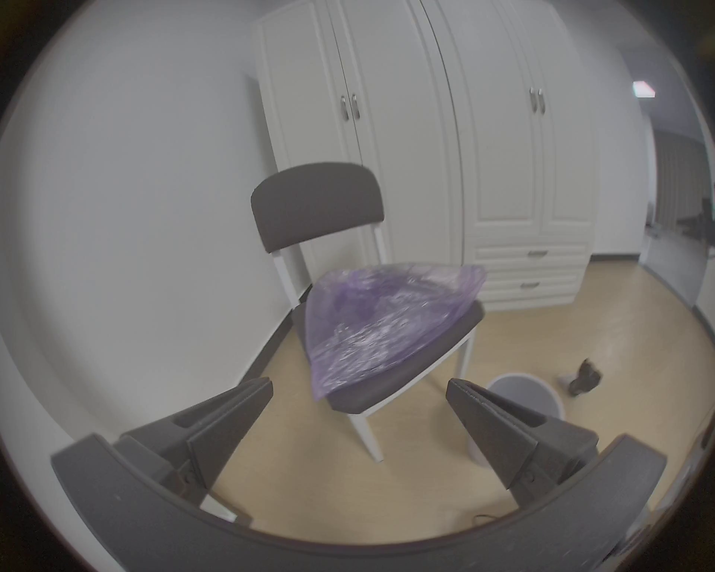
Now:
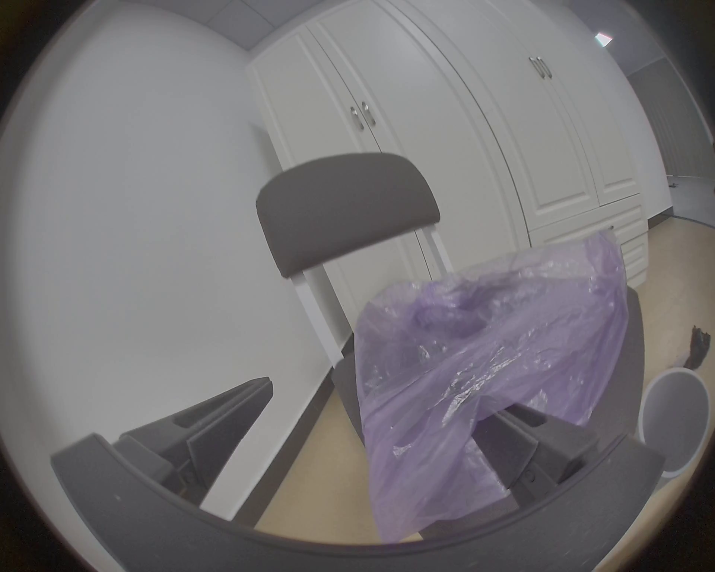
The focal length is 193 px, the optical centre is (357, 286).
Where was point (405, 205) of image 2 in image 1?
[358, 209]
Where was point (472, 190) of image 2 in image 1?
[426, 194]
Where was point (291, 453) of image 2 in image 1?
[256, 373]
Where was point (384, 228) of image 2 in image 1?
[338, 226]
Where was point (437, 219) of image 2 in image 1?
[382, 219]
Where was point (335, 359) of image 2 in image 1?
[295, 304]
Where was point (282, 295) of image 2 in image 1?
[258, 248]
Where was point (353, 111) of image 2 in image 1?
[343, 99]
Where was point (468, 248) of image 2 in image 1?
[411, 238]
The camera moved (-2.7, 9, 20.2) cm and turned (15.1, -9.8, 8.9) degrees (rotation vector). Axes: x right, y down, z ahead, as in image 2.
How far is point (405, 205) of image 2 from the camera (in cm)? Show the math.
Same point in image 1: (358, 209)
Lens distortion: small
With the camera's turn undone = (358, 209) rotated by (-15.1, 9.8, -8.9) degrees = (383, 261)
Shift in y = 261 - 205 = 56 px
Pixels from centre = 261 - 286 = -25 px
Depth = (focal length · move down - pixels from centre · move ahead) / shift = (193 · 9 - (-25) · 20.2) / 56 = (1737 - (-505)) / 56 = 2242 / 56 = 40.0 cm
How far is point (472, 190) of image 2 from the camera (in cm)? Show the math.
Same point in image 1: (426, 194)
Lens distortion: too large to triangulate
Estimated depth ≈ 55.5 cm
